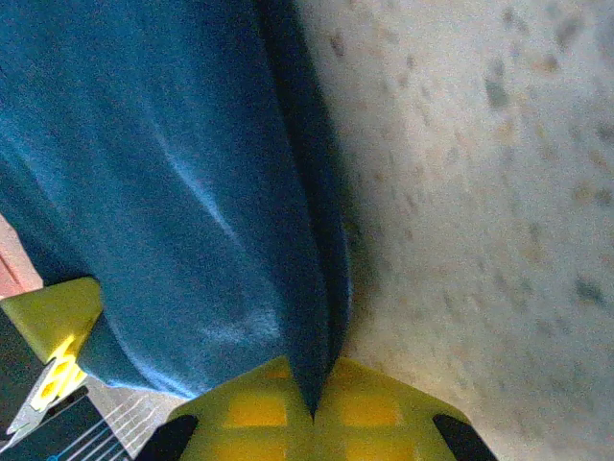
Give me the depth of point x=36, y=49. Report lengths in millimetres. ~114 mm
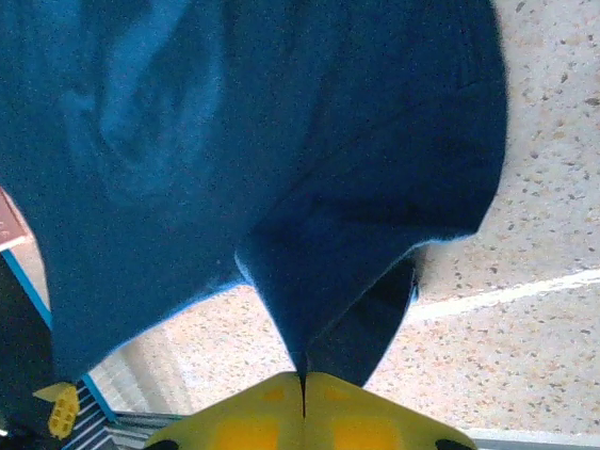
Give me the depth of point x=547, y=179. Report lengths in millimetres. ~170 mm
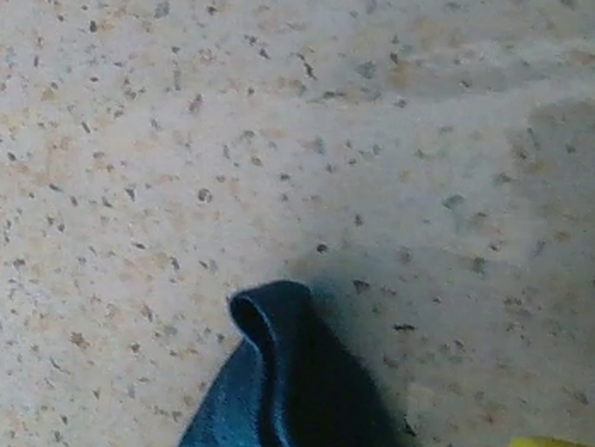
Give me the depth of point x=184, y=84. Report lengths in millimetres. ~134 mm
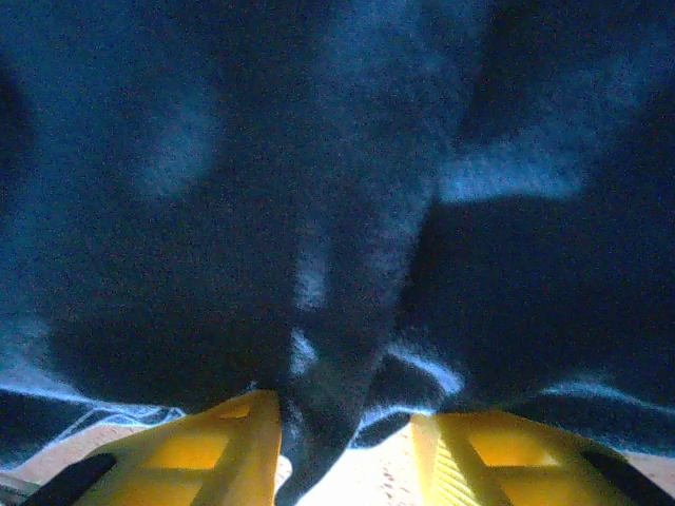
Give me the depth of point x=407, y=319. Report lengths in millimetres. ~74 mm
